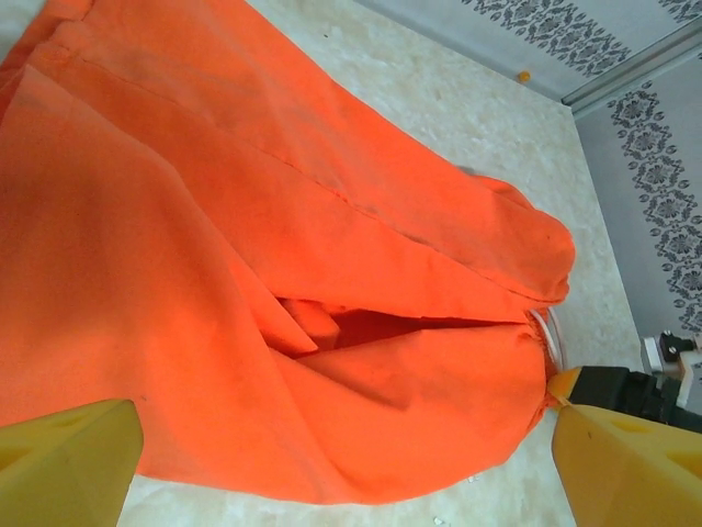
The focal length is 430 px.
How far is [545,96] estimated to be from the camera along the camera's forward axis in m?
0.744

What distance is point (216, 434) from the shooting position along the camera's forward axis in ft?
0.678

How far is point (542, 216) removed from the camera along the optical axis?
45.7 centimetres

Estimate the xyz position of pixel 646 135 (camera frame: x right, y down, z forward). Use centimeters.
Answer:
(50.1, -21.8, 70.6)

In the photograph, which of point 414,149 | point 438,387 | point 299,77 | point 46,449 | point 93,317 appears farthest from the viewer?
point 414,149

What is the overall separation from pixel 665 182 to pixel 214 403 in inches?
30.66

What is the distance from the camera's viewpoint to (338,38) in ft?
1.400

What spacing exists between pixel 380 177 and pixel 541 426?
309 mm

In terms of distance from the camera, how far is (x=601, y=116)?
76.1cm

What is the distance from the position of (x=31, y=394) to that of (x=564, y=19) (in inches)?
28.39

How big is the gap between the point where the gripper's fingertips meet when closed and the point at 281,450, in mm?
142

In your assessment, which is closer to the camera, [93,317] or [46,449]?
[46,449]

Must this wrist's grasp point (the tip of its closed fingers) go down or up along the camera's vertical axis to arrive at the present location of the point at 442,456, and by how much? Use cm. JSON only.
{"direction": "down", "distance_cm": 9.8}

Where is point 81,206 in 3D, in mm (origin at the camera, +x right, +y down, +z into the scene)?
(-117, -27, 191)

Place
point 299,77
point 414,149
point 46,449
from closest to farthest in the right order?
point 46,449 → point 299,77 → point 414,149

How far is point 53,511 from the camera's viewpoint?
6.8 cm

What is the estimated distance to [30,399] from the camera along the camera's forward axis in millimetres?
178

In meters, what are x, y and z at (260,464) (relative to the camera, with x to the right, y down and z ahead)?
(-0.042, 0.100, 0.217)

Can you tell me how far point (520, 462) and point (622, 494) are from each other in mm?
391

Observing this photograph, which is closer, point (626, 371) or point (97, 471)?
point (97, 471)

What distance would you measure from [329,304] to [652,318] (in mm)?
644

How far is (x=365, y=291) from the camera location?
31.5 centimetres

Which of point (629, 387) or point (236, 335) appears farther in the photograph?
point (629, 387)

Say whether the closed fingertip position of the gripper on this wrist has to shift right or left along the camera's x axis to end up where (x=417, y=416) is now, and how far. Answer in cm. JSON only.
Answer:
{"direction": "right", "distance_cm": 4.8}

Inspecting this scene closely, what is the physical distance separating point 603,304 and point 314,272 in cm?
50.7

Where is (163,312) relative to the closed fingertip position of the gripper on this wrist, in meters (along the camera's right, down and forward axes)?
(-0.082, -0.014, 0.101)

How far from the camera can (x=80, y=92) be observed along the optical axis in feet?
0.801
